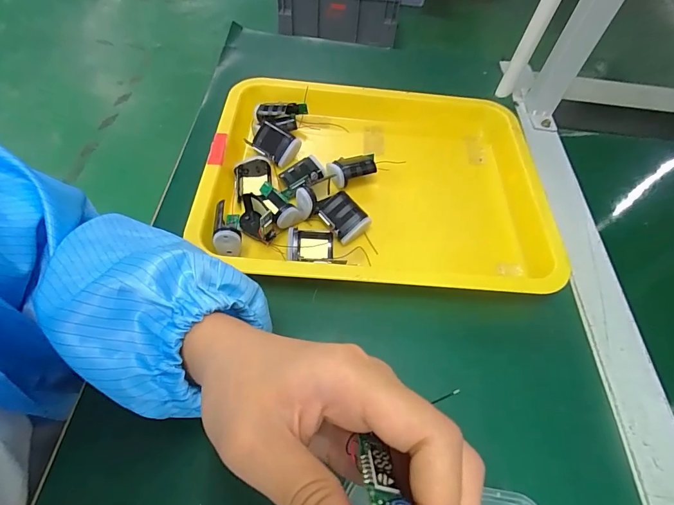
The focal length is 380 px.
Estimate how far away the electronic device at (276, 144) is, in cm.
40.8
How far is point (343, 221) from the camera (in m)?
0.35
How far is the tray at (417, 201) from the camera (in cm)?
39.2
